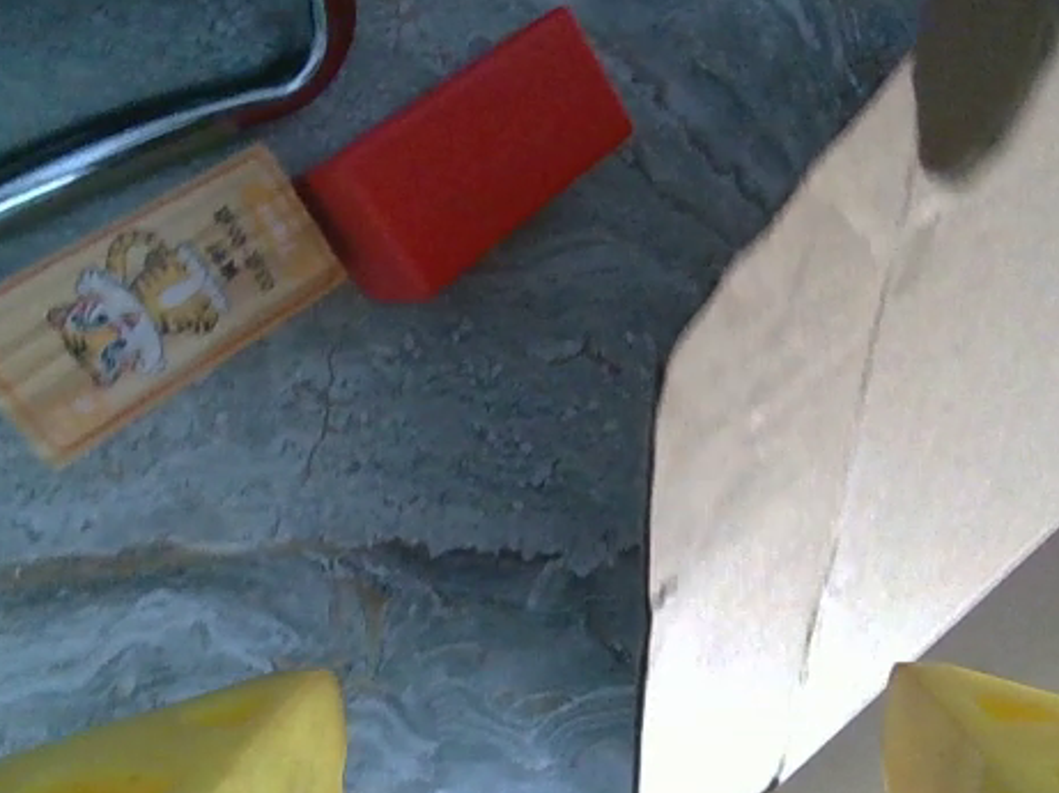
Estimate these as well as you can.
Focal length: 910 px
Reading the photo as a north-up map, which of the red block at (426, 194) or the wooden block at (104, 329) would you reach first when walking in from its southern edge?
the wooden block
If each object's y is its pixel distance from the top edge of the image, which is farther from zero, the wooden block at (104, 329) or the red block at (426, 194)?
the wooden block
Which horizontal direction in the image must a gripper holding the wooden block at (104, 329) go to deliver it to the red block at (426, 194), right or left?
right
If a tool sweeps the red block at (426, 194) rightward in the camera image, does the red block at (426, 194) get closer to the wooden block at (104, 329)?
no
